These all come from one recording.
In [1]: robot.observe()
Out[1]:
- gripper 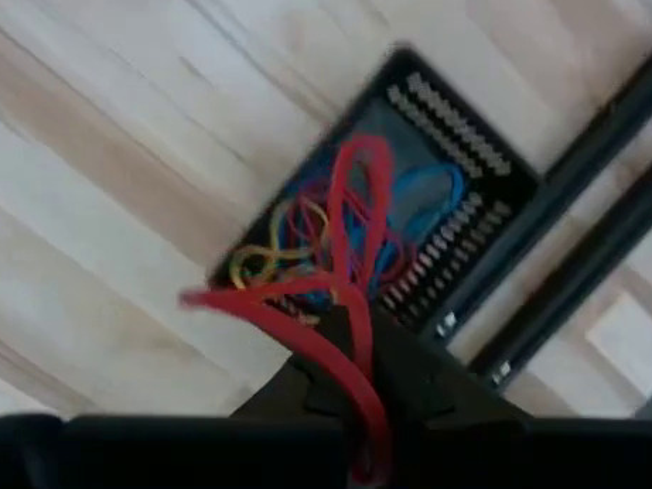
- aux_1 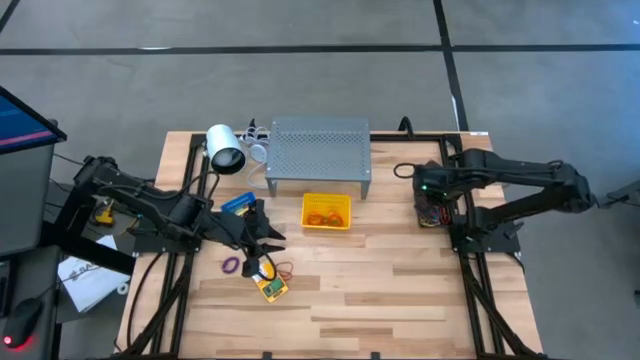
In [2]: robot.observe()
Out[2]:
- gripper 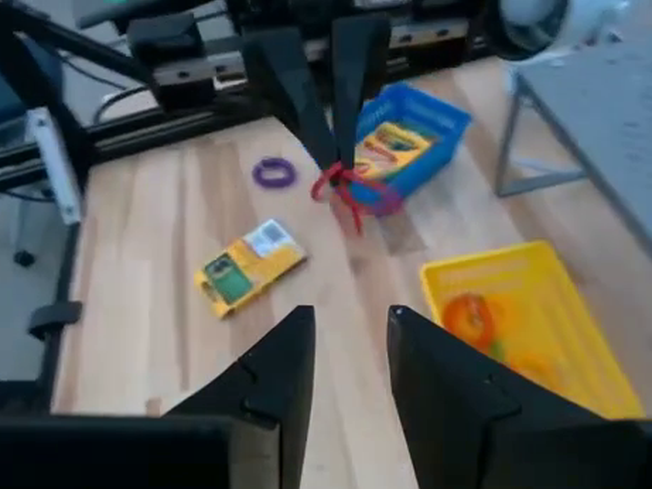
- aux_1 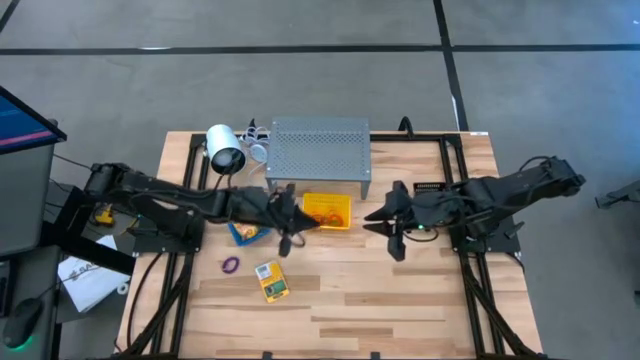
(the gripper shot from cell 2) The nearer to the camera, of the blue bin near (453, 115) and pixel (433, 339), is pixel (433, 339).
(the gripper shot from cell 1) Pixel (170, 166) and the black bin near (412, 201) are 150 mm apart.
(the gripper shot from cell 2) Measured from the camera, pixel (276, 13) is 229 mm away.
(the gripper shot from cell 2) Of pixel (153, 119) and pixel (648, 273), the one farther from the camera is pixel (153, 119).
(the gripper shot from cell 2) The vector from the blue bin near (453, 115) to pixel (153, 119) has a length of 430 mm.
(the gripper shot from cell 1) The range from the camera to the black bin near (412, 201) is 294 mm.
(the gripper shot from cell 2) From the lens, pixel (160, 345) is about 461 mm away.
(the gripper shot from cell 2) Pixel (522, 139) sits 554 mm from the camera.
